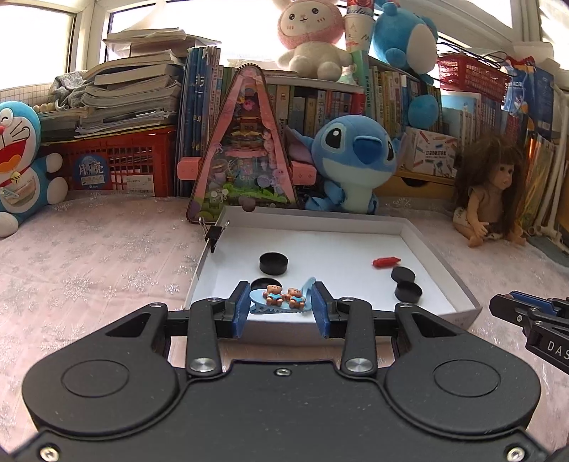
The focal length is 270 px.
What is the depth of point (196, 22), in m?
0.525
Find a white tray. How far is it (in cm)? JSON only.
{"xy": [333, 247], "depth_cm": 37.2}
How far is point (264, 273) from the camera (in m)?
0.304
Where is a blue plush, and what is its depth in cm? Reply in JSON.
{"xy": [352, 151], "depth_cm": 38.1}
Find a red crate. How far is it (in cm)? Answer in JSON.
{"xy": [461, 73], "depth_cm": 46.2}
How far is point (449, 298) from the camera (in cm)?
27.3
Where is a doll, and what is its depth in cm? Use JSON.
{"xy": [490, 177], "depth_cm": 42.0}
